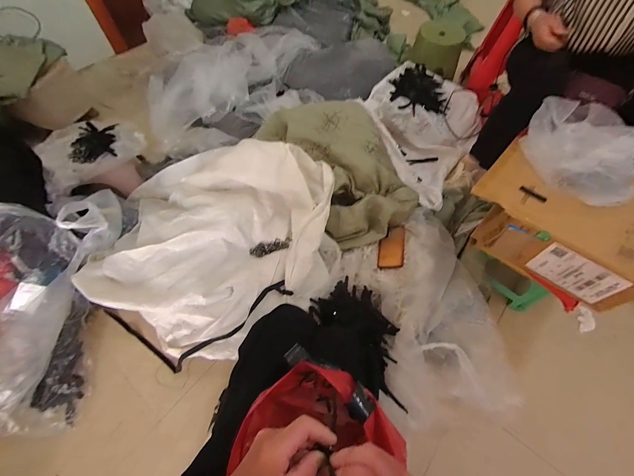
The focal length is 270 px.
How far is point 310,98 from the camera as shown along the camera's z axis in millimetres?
1189

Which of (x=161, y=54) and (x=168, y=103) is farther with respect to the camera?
(x=161, y=54)

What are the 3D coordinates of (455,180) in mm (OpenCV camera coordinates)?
(556, -231, 1079)

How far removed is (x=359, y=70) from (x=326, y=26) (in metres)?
0.520

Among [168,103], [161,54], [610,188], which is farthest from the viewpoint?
[161,54]

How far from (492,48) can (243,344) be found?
5.427 feet

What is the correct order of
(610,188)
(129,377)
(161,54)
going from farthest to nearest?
(161,54) > (129,377) > (610,188)

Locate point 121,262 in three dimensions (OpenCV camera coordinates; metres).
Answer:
(-0.560, 0.071, 0.767)

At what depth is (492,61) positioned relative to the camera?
125.2cm

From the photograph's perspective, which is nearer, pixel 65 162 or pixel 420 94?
pixel 65 162

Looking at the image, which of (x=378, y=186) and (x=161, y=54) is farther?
(x=161, y=54)

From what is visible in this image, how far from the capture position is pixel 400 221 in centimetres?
86.8

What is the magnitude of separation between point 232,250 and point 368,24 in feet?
5.242

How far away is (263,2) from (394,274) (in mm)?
1810

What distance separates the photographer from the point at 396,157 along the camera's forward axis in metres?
1.017

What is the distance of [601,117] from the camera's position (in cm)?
71.5

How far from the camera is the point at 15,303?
0.692 m

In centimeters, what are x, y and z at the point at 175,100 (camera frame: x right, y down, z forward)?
(-59.7, -58.1, 113.3)

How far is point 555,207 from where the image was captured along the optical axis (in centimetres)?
64.3

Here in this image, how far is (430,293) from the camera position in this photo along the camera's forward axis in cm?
76.3

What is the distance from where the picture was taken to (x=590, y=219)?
621mm

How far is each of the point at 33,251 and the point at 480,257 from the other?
1.280m

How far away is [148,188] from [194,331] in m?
0.639
